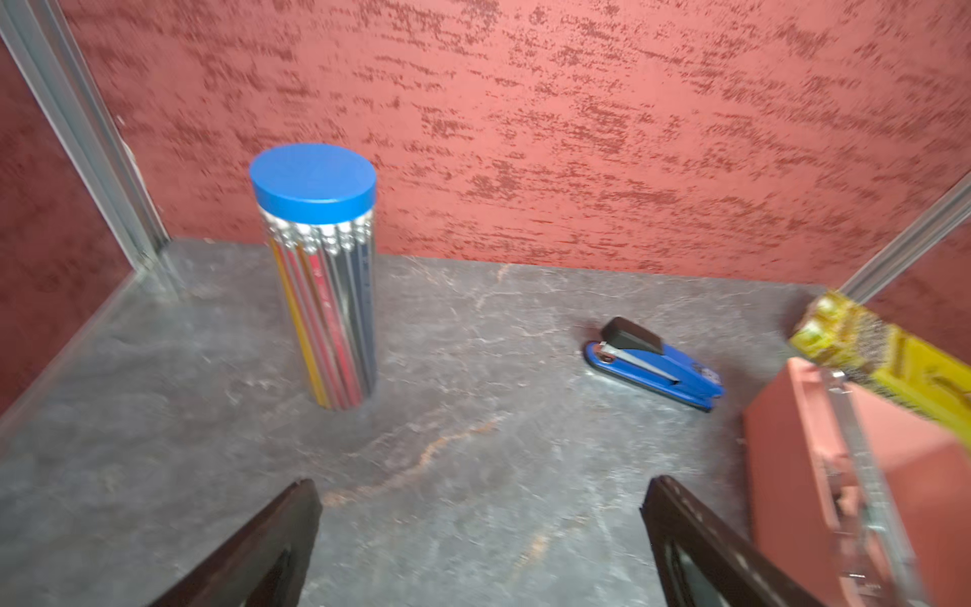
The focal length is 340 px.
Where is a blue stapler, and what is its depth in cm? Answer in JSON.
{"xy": [632, 355], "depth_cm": 39.7}
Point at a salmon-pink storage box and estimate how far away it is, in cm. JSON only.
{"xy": [794, 437], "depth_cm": 31.3}
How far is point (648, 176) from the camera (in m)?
0.479
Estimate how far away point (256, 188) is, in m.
0.181
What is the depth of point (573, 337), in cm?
44.6
